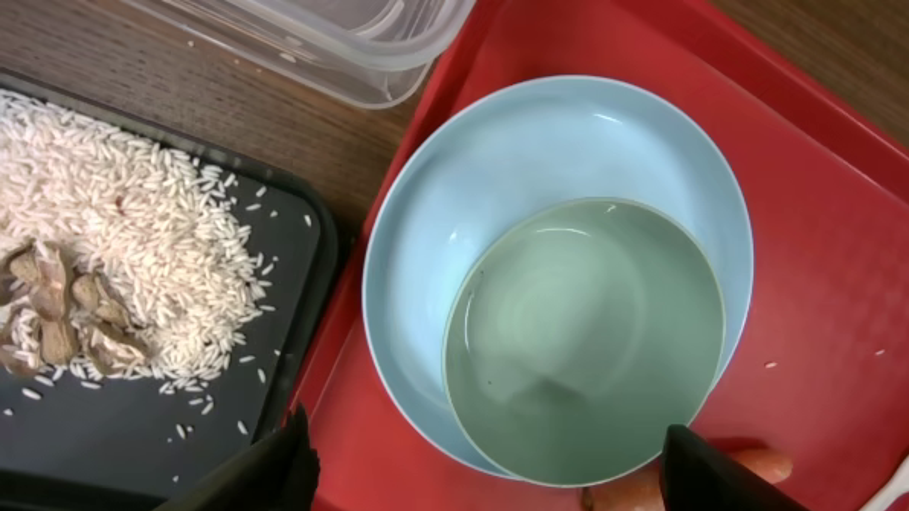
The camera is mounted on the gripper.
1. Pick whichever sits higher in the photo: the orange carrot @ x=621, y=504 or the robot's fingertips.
In the photo, the robot's fingertips appear higher than the orange carrot @ x=621, y=504.
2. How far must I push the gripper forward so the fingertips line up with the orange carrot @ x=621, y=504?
Estimated 9.2 cm.
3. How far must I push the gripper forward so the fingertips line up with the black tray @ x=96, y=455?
Estimated 8.3 cm.
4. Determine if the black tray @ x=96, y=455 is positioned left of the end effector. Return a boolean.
true
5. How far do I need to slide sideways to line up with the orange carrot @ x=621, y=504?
Roughly 6.4 cm to the right.
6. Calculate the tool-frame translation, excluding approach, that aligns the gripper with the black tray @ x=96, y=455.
The gripper should go 16.7 cm to the left and 8.9 cm down.
